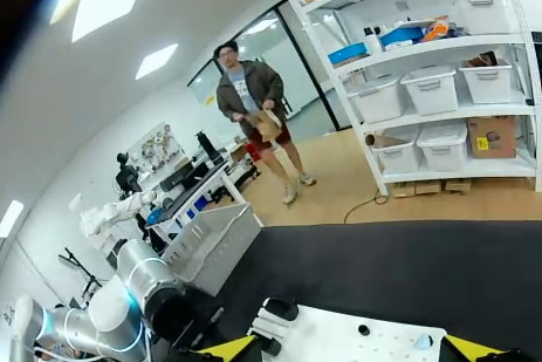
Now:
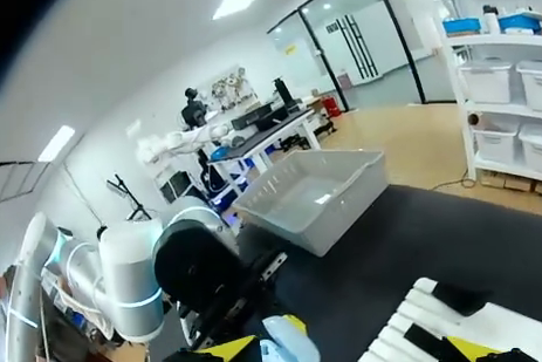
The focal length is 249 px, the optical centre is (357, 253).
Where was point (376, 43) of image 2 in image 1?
[287, 81]
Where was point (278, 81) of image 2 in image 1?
[200, 134]
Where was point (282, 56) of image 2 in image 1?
[204, 107]
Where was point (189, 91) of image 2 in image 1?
[120, 157]
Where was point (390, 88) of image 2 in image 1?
[306, 122]
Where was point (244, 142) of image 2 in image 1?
[172, 203]
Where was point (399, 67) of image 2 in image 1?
[314, 100]
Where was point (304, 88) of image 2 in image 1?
[228, 136]
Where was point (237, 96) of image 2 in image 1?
[165, 154]
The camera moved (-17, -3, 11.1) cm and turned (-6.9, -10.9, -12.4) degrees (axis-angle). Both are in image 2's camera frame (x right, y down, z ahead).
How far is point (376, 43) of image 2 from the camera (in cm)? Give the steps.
Same point in image 1: (287, 81)
Lens distortion: too large to triangulate
Depth: about 264.2 cm
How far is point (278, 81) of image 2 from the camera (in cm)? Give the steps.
Same point in image 1: (200, 134)
Lens distortion: too large to triangulate
Depth: about 275.1 cm
